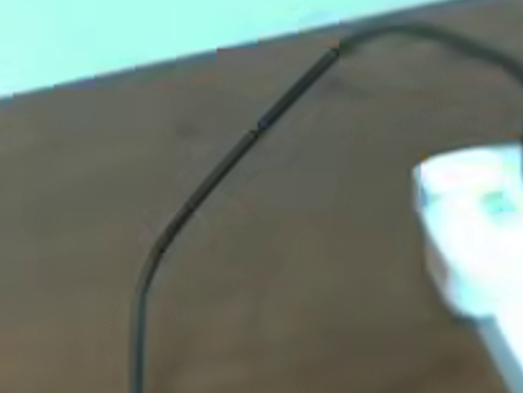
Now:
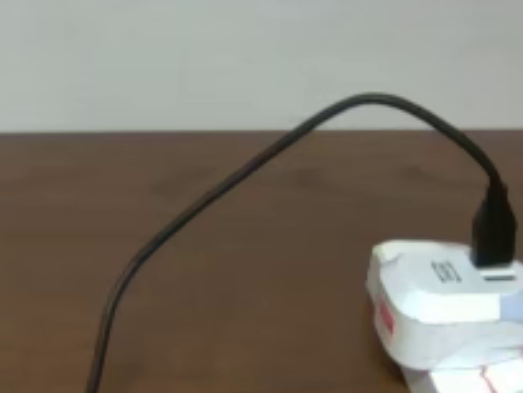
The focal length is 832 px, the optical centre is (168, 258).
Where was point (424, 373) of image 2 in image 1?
[490, 318]
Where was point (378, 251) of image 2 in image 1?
[423, 176]
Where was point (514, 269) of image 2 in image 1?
out of view
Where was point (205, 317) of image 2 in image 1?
[248, 279]
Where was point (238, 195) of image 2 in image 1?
[265, 124]
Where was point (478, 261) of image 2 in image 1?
out of view
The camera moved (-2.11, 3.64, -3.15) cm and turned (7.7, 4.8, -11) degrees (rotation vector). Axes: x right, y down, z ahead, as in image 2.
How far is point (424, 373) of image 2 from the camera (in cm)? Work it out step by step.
In image 1: (490, 318)
Lens distortion: small
Without the rotation = (490, 318) rotated by (-7.7, -4.8, 11) degrees = (391, 482)
Shift in y = 482 - 373 = 109 px
Pixels from centre = 482 - 258 = 224 px
Depth = (focal length * move down - pixels from centre * move ahead) / shift = (832 * 3.64 - 224 * (-3.15)) / 109 = (3028.48 - (-705.6)) / 109 = 3734.08 / 109 = 34.3 cm
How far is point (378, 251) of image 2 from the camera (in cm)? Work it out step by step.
In image 1: (423, 176)
Lens distortion: small
Without the rotation = (423, 176) rotated by (-7.7, -4.8, 11) degrees = (349, 330)
Shift in y = 330 - 251 = 79 px
Pixels from centre = 330 - 258 = 72 px
Depth = (focal length * move down - pixels from centre * move ahead) / shift = (832 * 3.64 - 72 * (-3.15)) / 79 = (3028.48 - (-226.8)) / 79 = 3255.28 / 79 = 41.2 cm
